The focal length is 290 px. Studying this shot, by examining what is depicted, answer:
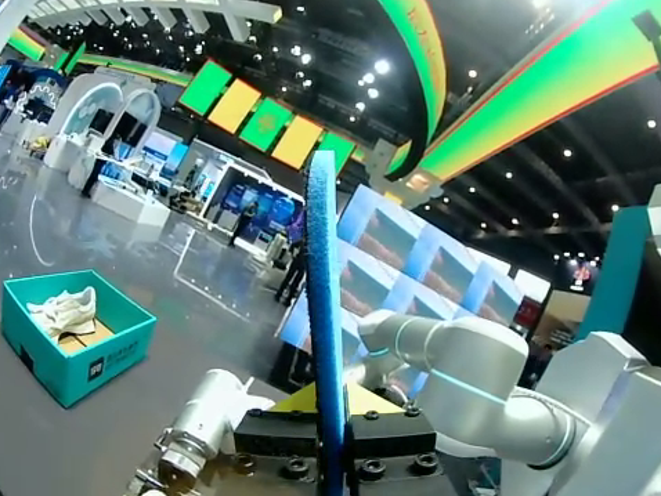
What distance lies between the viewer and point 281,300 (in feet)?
17.60

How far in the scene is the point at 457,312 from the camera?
7.408 feet

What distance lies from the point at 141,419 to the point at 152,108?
669.5 cm

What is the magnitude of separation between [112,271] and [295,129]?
6187mm

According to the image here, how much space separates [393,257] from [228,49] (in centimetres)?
780.1

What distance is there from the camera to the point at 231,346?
9.259 ft

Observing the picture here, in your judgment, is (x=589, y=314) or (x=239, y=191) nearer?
(x=589, y=314)

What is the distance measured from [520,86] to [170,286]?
6226 millimetres

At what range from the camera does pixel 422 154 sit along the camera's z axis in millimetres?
6376

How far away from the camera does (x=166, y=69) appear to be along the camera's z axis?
271.77 inches

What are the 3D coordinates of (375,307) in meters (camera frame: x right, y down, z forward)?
(0.354, 0.469, 2.270)

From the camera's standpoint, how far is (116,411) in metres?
0.45

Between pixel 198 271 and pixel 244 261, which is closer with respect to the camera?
pixel 198 271

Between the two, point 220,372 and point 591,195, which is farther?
point 591,195

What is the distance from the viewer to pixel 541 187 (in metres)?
5.93

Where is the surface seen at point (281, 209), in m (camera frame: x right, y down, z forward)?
(-1.268, -1.009, 7.479)

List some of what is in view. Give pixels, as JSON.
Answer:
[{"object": "insole", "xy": [324, 293]}]

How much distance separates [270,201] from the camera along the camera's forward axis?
7.50 metres
